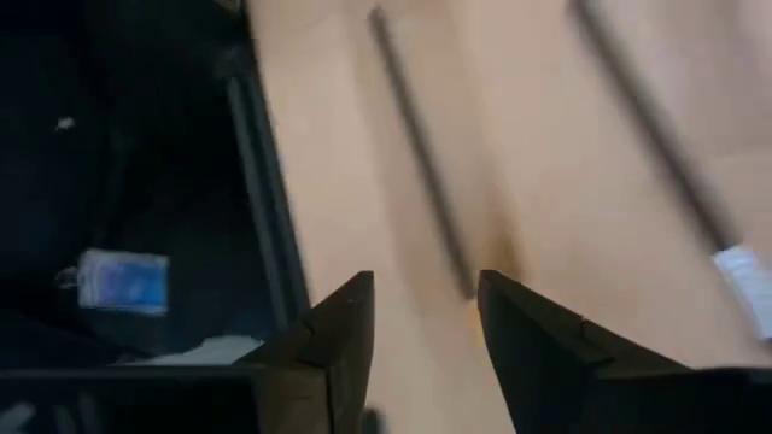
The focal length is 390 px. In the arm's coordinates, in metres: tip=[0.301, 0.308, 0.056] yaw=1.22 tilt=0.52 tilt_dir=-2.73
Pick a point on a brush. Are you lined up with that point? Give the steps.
Brush: pixel (420, 157)
Going straight down, the gripper lands at: (462, 266)
Offset right in the image ≈ -0.019 m
Offset up in the image ≈ 0.045 m
Image right, in the arm's axes = (cos(yaw), sin(yaw)) = (cos(1.22), sin(1.22)) = (0.344, 0.939)
Image up, in the arm's axes = (-sin(yaw), cos(yaw)) = (-0.939, 0.344)
Move = offset right · image right + offset up · image up = -0.019 · (0.344, 0.939) + 0.045 · (-0.939, 0.344) = (-0.049, -0.002) m
Goal = tip + move = (0.301, 0.308) + (-0.049, -0.002) = (0.252, 0.306) m
Distance to move = √((-0.049)² + (-0.002)²) = 0.049 m
Lined up (within 0.02 m)? 0.049 ≥ 0.02, so no
